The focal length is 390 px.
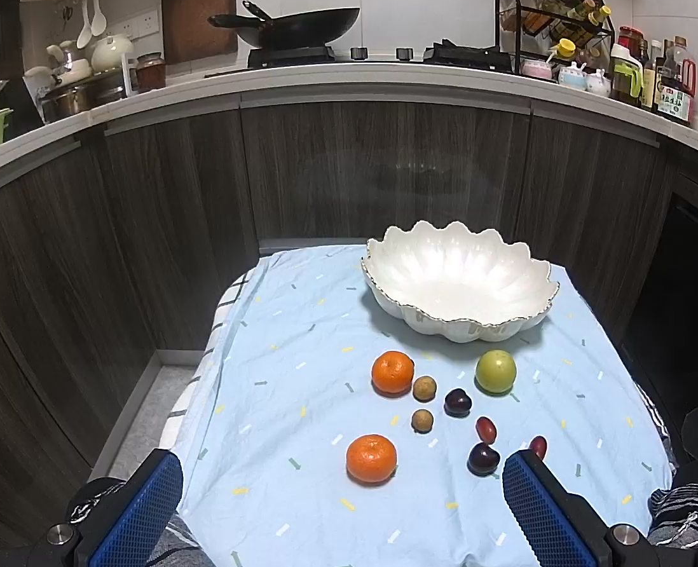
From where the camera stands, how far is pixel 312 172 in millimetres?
798

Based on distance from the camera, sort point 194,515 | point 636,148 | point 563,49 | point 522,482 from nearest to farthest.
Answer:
point 522,482, point 194,515, point 636,148, point 563,49

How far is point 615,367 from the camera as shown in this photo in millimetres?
429

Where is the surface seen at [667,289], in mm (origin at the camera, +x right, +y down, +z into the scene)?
(777, -21, 724)

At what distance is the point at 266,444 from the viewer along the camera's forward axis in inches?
14.04

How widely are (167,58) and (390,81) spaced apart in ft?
3.003

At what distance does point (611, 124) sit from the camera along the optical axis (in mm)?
673

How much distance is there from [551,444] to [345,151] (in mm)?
646

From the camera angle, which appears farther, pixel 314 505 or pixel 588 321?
pixel 588 321

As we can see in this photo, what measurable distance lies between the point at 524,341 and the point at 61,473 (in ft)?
3.020

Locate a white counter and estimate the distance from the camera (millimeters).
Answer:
(348,78), 671 millimeters

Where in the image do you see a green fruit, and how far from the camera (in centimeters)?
(495,372), 40.3 centimeters

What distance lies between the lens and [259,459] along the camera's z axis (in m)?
0.341

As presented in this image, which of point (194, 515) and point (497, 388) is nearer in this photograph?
point (194, 515)

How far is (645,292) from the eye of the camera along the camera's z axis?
813mm

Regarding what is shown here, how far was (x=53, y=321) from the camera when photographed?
640mm

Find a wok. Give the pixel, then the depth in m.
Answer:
(297,27), 0.805 m

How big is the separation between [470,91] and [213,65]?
0.892 meters

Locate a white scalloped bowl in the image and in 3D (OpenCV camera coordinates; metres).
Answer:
(460, 285), at (0.178, 0.000, 0.609)

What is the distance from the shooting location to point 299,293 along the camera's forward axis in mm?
591

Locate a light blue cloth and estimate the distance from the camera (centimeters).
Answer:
[297, 520], 28.8 centimeters

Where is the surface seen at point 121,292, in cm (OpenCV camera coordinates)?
(-59.5, 0.4, 90.7)
